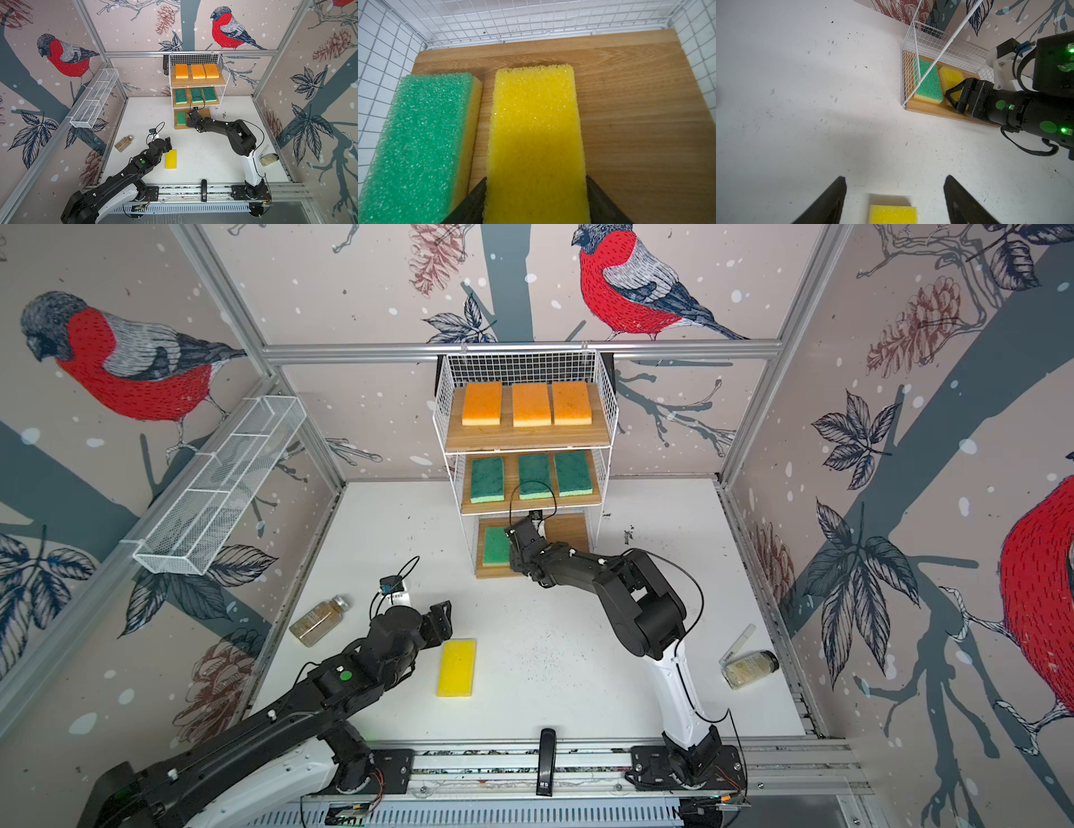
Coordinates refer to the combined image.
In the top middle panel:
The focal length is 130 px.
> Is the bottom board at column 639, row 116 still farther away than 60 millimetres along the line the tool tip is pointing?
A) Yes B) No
B) No
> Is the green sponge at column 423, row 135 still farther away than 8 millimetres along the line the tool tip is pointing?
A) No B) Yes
B) Yes
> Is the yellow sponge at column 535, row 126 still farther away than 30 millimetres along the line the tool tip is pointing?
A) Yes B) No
B) No
